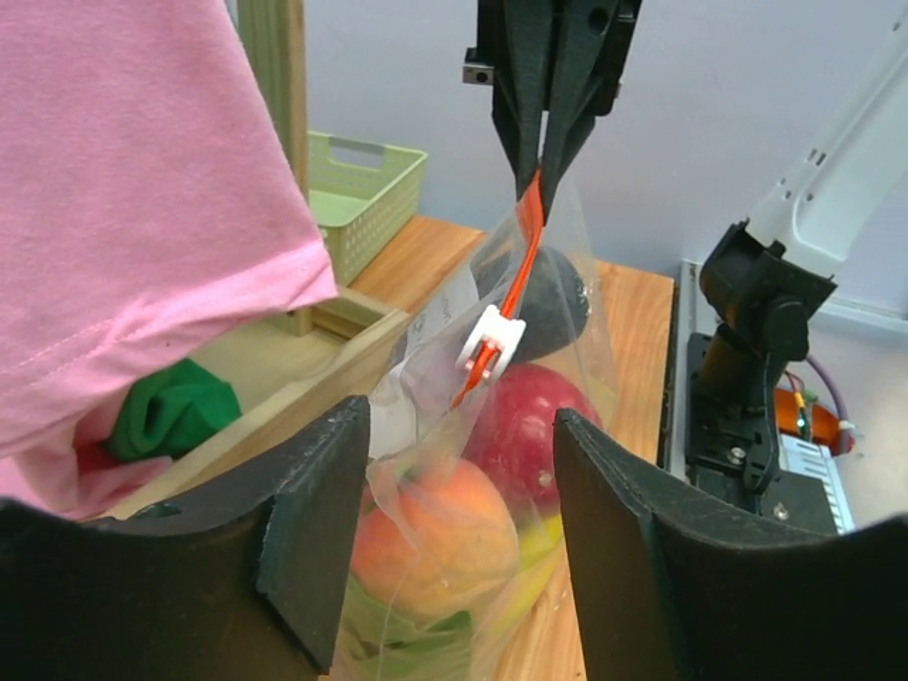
In this picture, how far from the camera is the pink garment @ 159,227? Answer in millimetres. Looking through the camera, the pink garment @ 159,227 is about 157 millimetres away.
In this picture, how far from the camera is the orange zip strip @ 531,219? Answer in millimetres. Looking through the camera, the orange zip strip @ 531,219 is about 199 millimetres away.
The orange zip strip @ 531,219, left or right of the fingertips, and how much? Answer in millimetres. The left/right gap between the gripper fingers and the orange zip strip @ 531,219 measures 23 millimetres right.
how far sideways is the pink garment @ 159,227 from the tool tip
Answer in millimetres. Seen from the wrist camera, the pink garment @ 159,227 is offset from the fingertips by 87 millimetres left.
